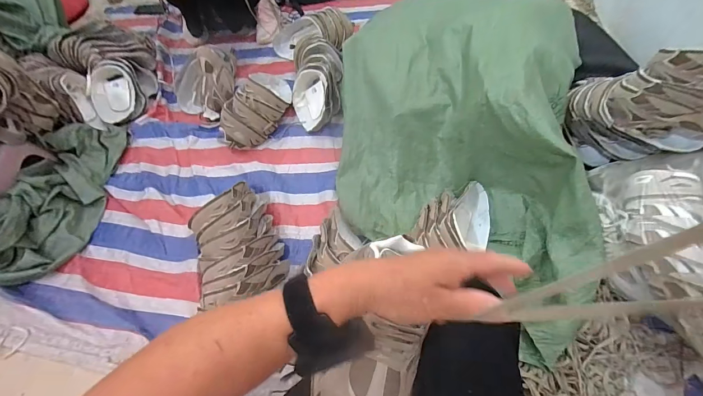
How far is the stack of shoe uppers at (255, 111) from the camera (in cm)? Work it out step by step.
Edges: (279, 76), (231, 146)
True span ≈ 29.4 cm
Span in pixels = √((279 − 231)² + (146 − 76)²) = 85 px
Focal length ≈ 320 px
Distance = focal length × true span / span in pixels = 320 × 29.4 / 85 = 110.7 cm
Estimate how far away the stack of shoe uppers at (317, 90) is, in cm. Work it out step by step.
Edges: (318, 36), (314, 132)
True span ≈ 34.3 cm
Span in pixels = √((318 − 314)² + (132 − 36)²) = 96 px
Distance = focal length × true span / span in pixels = 320 × 34.3 / 96 = 114.3 cm
